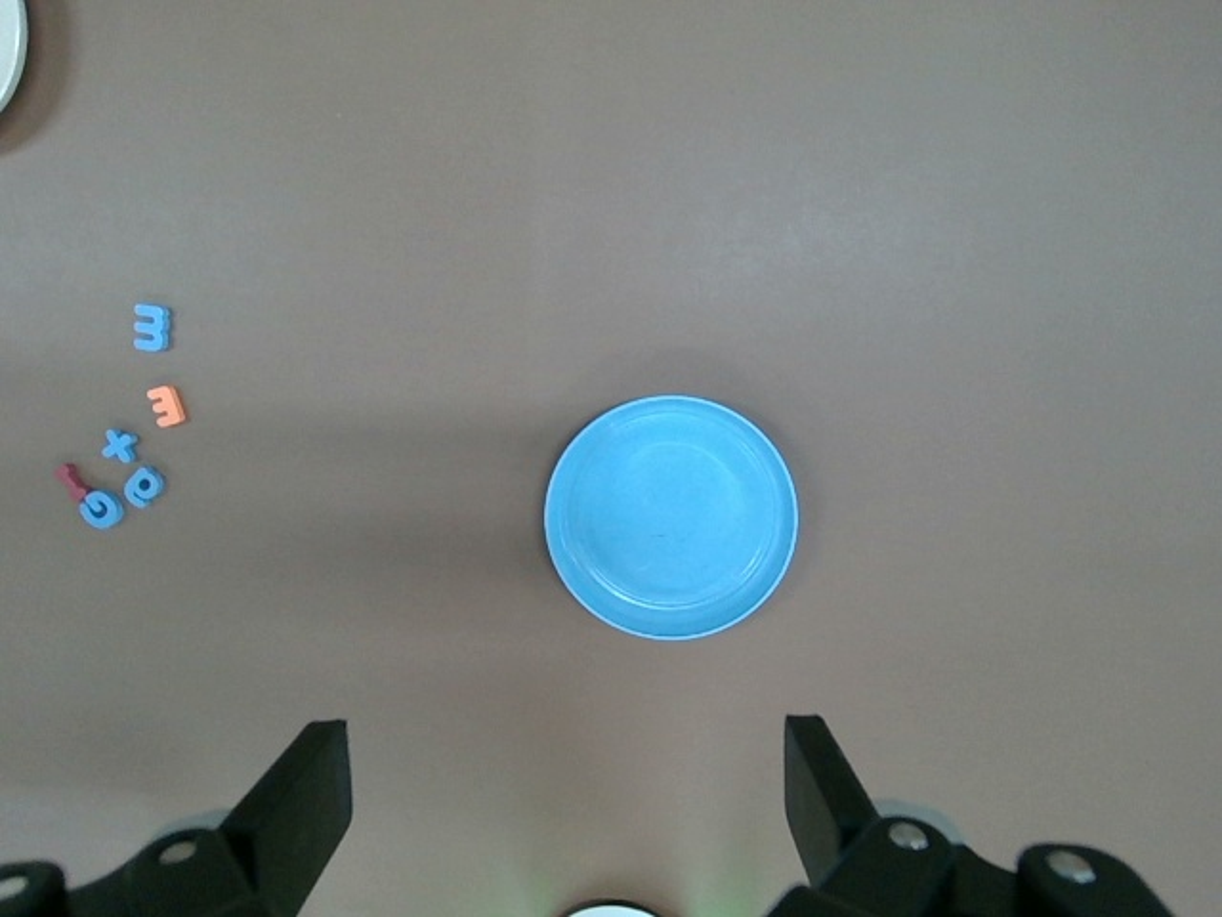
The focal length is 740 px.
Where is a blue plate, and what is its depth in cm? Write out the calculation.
Position in the image: (673, 501)
Endpoints: (545, 517), (797, 517)
Size in the image = 797 − 545 = 252 px
Actual size ≈ 19.7 cm
Depth = focal length × actual size ÷ size in the image = 740 × 19.7 ÷ 252 = 57.8 cm
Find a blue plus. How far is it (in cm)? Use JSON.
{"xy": [121, 444], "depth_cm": 61.2}
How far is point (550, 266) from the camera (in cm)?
57.0
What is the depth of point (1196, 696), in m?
0.601
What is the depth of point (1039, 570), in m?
0.590
